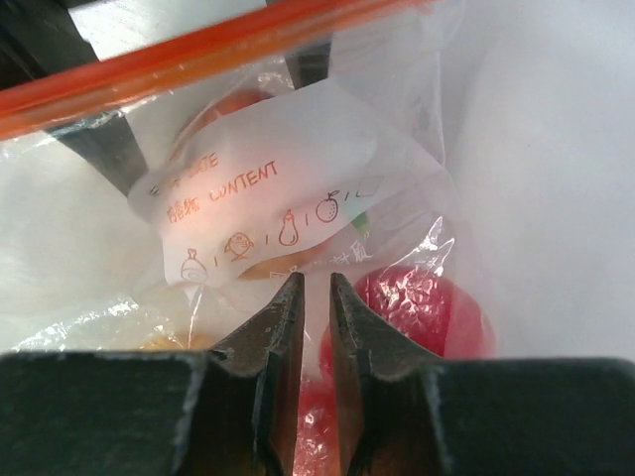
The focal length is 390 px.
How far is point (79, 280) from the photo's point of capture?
0.622 feet

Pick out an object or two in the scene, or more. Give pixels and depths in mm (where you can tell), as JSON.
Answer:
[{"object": "zipper strip", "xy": [180, 59]}, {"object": "red fruit", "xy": [437, 312], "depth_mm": 167}]

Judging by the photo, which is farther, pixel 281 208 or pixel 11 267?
pixel 11 267

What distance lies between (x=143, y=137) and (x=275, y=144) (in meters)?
0.101

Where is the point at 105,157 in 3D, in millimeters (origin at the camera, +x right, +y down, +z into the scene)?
(-71, -27, 128)

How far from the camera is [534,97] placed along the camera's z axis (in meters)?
0.221

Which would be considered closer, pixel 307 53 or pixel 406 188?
pixel 307 53

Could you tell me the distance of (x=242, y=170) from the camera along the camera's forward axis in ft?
0.411

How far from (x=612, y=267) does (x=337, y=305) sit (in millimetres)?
216

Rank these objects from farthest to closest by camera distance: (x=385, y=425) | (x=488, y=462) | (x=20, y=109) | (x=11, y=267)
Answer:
(x=11, y=267) > (x=20, y=109) > (x=385, y=425) > (x=488, y=462)

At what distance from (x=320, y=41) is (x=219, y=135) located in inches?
1.71

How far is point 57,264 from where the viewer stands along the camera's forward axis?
0.188m

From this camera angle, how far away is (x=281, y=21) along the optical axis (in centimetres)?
11.0

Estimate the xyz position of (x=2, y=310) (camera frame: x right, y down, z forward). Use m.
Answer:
(-0.155, 0.036, 0.187)

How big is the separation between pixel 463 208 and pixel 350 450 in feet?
0.575

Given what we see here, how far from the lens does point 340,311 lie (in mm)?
104

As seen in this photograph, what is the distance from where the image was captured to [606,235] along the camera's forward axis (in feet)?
0.769

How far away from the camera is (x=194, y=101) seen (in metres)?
0.195
